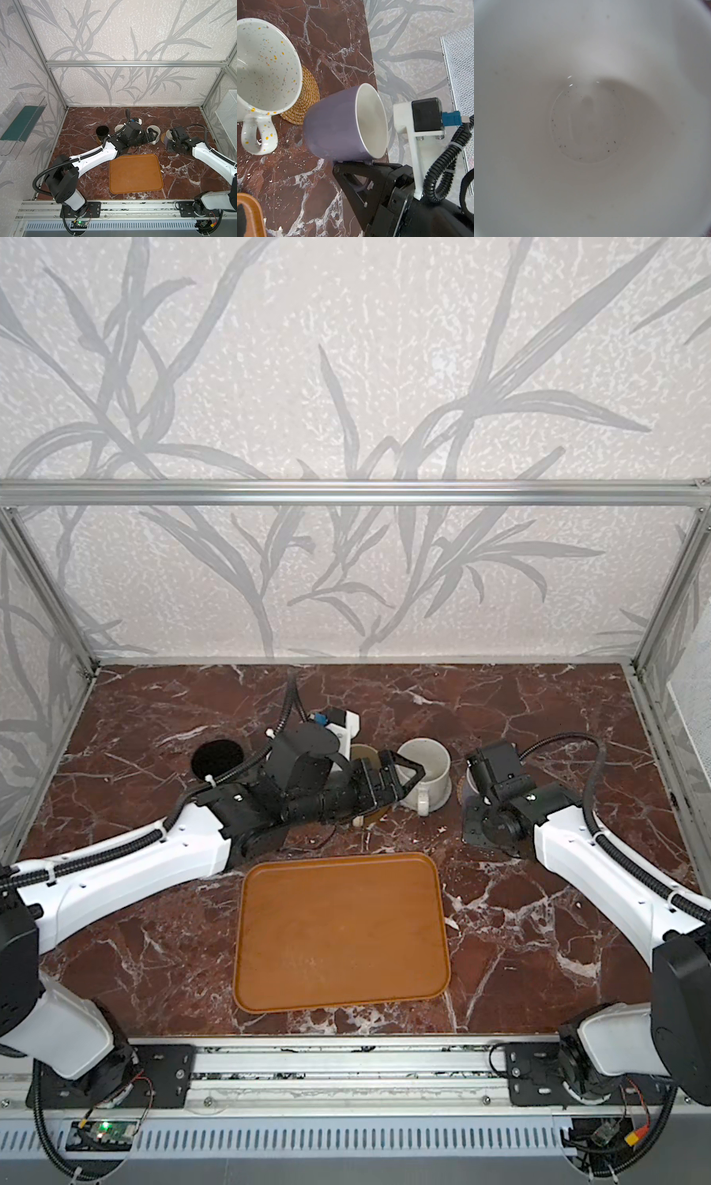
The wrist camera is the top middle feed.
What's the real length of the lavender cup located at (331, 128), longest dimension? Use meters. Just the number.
0.110

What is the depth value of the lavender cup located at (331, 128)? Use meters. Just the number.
0.220

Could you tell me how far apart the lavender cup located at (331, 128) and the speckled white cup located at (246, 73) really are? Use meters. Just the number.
0.143

